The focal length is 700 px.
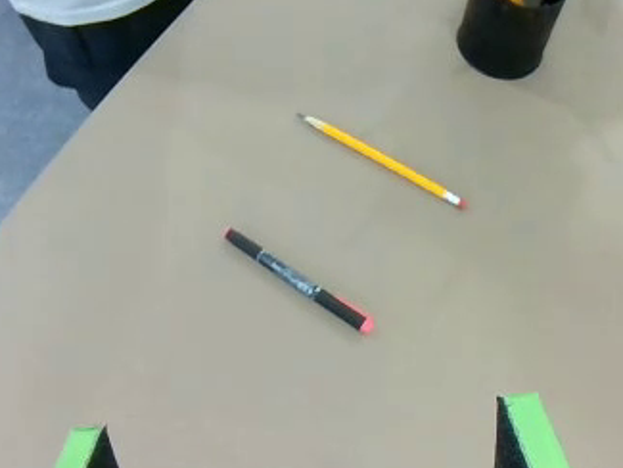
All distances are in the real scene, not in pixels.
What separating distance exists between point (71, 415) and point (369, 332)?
9.17 inches

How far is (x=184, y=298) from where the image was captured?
0.525 metres

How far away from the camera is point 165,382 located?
1.640ft

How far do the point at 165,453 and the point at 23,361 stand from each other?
0.135m

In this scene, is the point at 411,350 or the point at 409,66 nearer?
the point at 411,350

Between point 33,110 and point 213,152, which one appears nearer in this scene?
point 213,152

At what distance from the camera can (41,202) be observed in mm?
557

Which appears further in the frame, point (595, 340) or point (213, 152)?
point (213, 152)

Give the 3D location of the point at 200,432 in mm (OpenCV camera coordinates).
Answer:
(-80, 144, 486)

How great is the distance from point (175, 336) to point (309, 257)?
119mm

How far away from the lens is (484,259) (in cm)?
53.5

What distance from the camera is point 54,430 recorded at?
48.5cm

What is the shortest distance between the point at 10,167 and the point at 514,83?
1.393 metres

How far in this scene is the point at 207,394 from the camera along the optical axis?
497mm

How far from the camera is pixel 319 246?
0.541 m

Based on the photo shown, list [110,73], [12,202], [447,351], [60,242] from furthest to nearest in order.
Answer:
1. [12,202]
2. [110,73]
3. [60,242]
4. [447,351]

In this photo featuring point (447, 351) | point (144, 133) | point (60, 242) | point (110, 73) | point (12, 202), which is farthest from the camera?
point (12, 202)

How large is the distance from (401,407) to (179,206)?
236 millimetres

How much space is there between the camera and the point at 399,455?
479 mm

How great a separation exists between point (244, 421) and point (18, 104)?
148.4cm

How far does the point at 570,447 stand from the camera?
1.569ft

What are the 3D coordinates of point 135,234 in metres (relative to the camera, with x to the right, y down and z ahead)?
(-0.141, 0.001, 0.545)

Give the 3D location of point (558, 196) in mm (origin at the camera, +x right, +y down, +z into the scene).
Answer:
(206, -31, 555)
